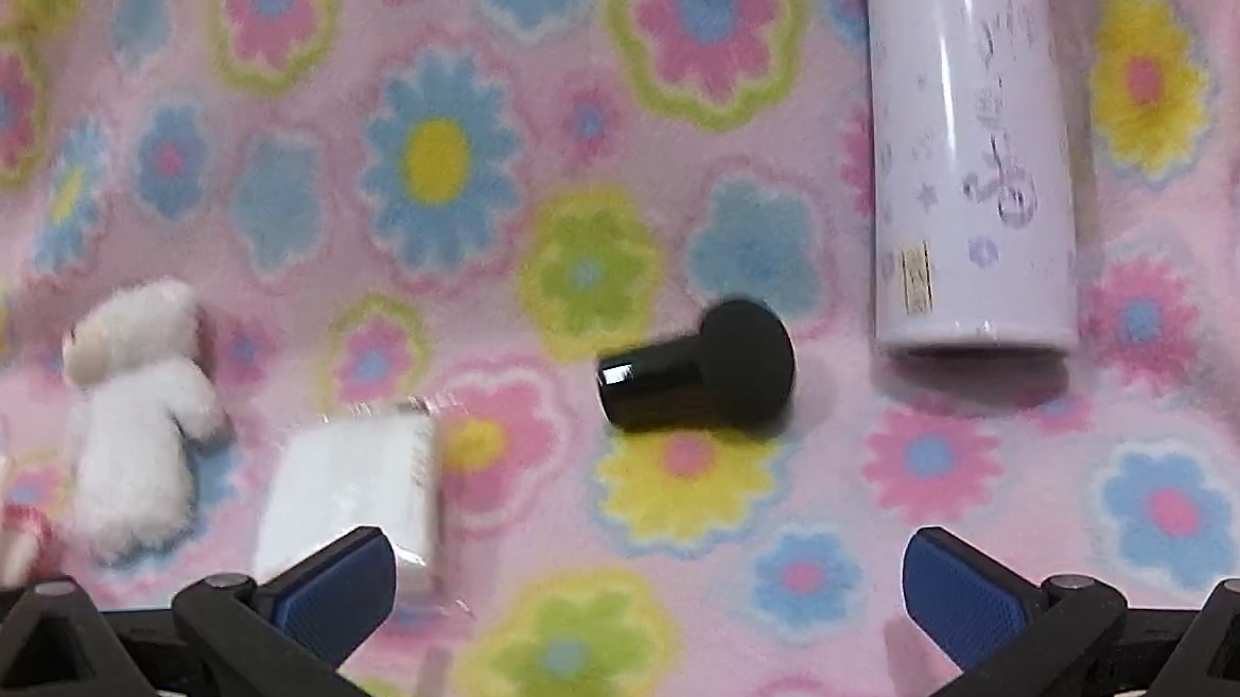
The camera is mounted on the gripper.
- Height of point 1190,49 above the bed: 9.8 cm.
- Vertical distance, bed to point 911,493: 0.0 cm.
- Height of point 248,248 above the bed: 4.9 cm.
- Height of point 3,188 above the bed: 9.6 cm.
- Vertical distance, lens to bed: 15.1 cm.
